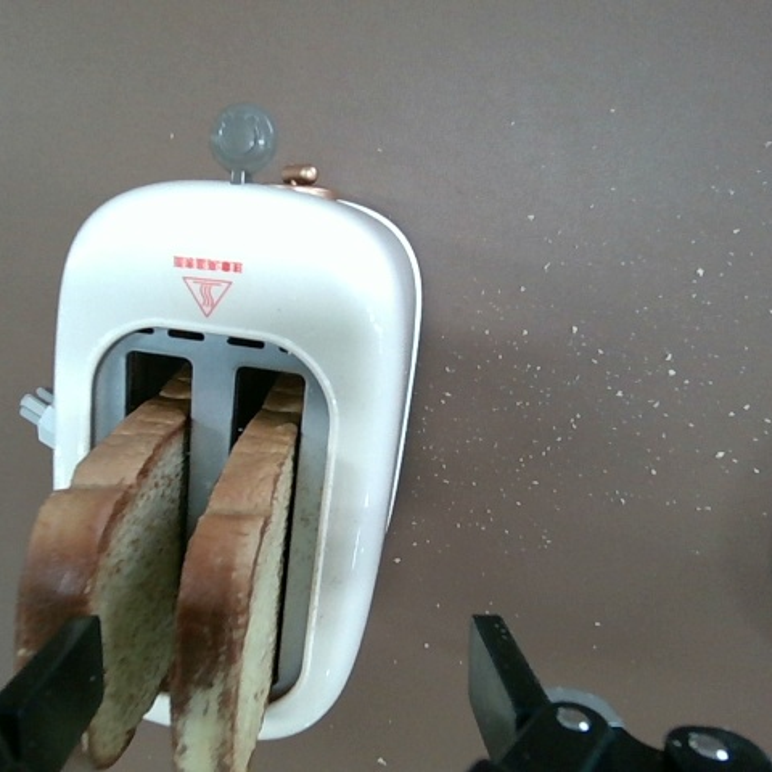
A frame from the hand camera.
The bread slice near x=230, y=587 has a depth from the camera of 16.0 centimetres.
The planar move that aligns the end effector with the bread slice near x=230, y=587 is 1.4 centimetres to the left and 1.3 centimetres up.
